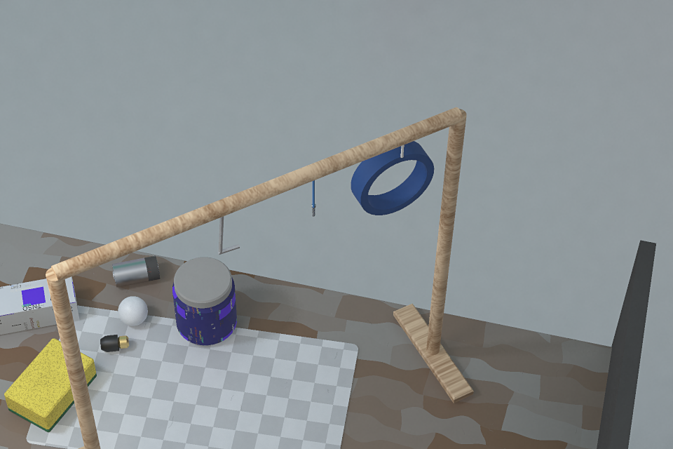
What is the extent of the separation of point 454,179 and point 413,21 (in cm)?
199.3

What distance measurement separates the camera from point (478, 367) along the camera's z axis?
2007mm

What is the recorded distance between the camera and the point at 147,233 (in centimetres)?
153.5

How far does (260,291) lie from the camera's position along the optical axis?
81.99 inches

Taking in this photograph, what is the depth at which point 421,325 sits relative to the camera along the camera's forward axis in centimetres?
203.5

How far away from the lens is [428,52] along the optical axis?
3.604m

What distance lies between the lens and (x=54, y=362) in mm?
1956

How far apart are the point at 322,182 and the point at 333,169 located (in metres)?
1.739

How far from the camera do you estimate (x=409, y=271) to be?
10.459 feet

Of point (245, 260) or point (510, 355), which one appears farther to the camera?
point (245, 260)

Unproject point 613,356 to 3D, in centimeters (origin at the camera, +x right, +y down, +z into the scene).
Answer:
(35.8, 17.1, 195.0)

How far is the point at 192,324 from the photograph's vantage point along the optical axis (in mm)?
1982

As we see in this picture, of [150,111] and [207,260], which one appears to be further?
[150,111]

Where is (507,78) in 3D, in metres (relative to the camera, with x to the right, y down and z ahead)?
(0.402, -0.343, 3.551)

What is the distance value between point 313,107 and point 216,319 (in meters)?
1.563

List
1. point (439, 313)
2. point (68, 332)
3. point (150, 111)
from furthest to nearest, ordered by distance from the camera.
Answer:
point (150, 111) → point (439, 313) → point (68, 332)

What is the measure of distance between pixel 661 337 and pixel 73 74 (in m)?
1.479
